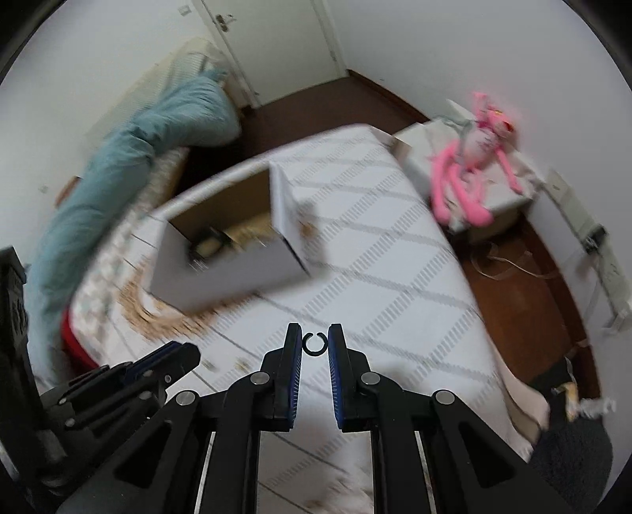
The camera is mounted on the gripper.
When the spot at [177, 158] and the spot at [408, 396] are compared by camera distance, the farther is the spot at [177, 158].
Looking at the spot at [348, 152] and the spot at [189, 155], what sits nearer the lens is the spot at [348, 152].
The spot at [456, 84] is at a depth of 22.5 inches.
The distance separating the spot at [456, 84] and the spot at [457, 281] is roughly 33.5 inches.
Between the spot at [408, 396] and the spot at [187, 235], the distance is 13.8 inches.
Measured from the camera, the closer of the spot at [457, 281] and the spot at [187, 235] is the spot at [457, 281].
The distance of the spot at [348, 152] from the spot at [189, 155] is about 35.5 inches.
